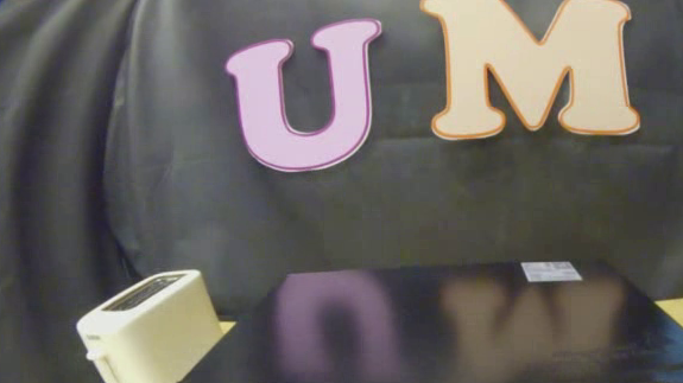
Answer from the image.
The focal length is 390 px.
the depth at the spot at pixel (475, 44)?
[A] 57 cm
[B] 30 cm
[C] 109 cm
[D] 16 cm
A
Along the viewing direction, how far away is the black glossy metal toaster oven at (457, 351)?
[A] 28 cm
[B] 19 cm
B
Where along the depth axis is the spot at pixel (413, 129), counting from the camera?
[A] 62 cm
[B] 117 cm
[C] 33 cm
A
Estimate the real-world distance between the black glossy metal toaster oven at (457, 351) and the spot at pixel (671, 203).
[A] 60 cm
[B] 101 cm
A
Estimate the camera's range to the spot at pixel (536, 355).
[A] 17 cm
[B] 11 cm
A
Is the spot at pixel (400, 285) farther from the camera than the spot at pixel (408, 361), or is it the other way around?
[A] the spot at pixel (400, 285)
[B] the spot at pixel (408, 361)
A
